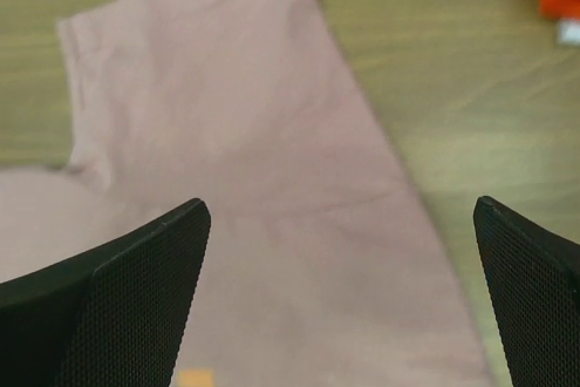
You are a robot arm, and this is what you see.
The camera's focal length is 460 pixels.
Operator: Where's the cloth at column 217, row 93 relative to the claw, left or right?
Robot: left
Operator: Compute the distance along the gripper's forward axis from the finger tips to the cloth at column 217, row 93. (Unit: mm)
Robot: 133
